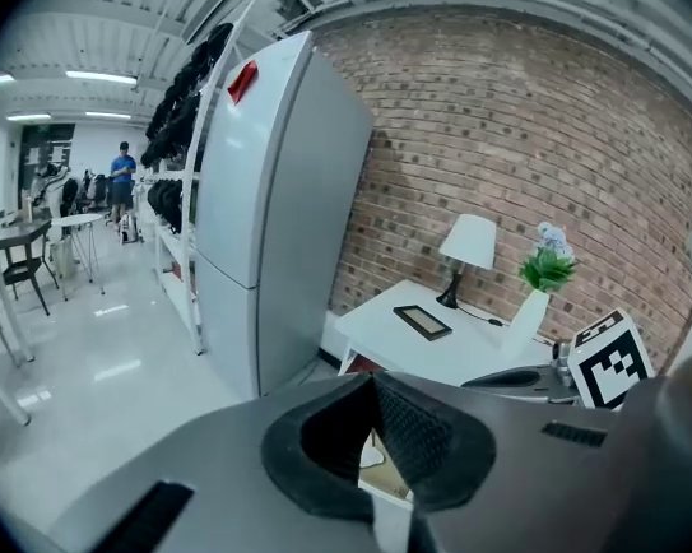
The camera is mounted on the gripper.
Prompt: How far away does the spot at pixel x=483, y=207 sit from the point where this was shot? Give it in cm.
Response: The spot at pixel x=483, y=207 sits about 69.2 centimetres away.

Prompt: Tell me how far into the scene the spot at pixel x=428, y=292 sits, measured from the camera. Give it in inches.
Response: Depth: 32.0 inches.

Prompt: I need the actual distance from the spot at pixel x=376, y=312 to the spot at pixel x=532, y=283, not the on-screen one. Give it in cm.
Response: roughly 44.0 centimetres

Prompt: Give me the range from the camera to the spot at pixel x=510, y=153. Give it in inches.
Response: Somewhere near 22.8 inches.

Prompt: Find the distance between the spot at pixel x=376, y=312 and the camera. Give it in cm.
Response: About 53.6 centimetres.

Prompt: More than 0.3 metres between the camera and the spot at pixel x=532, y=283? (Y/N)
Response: Y

